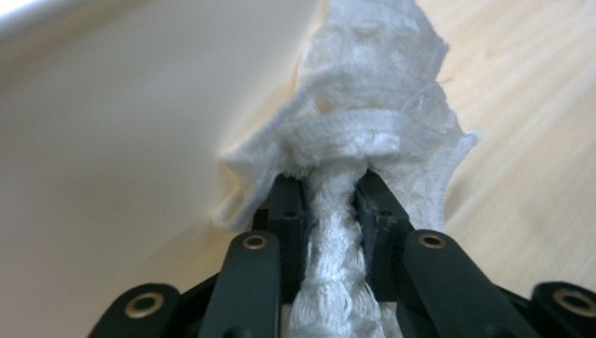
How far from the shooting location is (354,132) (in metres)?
0.09

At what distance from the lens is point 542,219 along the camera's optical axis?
0.513 ft

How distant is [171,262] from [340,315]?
122 millimetres

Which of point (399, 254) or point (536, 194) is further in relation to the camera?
point (536, 194)

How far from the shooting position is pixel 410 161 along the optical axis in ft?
0.34

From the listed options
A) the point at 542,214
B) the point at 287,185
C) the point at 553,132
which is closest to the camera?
the point at 287,185

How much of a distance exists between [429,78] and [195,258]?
141 mm

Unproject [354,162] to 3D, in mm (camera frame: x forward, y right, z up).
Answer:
(92, 17, 2)

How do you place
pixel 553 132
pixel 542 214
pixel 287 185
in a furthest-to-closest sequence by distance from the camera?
pixel 553 132, pixel 542 214, pixel 287 185

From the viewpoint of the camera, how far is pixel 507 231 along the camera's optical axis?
15.5cm

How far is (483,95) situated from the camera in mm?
214

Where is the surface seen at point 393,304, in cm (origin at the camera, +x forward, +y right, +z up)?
(8.0, 2.5, -3.5)

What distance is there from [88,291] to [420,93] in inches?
7.21

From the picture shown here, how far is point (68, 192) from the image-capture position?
0.19 metres

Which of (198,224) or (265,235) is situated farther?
(198,224)

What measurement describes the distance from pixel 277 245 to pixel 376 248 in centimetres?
2.5

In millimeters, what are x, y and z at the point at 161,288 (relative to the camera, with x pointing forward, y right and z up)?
(61, -27, -23)

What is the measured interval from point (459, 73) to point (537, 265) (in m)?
0.15

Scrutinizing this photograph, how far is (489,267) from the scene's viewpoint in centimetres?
14.6

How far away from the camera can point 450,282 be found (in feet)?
0.19

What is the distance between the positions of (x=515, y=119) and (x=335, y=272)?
0.609 feet

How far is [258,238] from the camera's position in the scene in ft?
0.24
